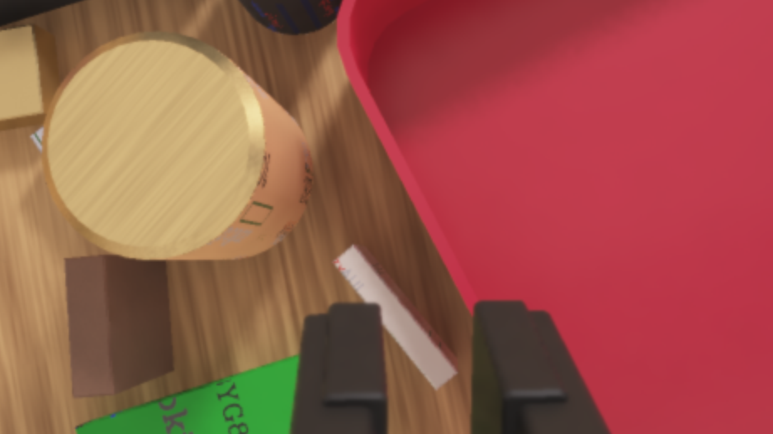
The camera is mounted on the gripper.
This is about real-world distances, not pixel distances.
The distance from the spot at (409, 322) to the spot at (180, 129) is 4.5 in.
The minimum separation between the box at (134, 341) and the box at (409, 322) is 3.1 in.
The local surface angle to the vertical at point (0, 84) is 90 degrees.
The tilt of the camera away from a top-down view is 5 degrees.
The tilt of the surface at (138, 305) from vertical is 0 degrees.
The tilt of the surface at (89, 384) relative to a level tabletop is 0 degrees.
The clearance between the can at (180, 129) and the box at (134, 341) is 0.3 in.
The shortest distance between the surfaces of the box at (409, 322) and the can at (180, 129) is 1.0 in.
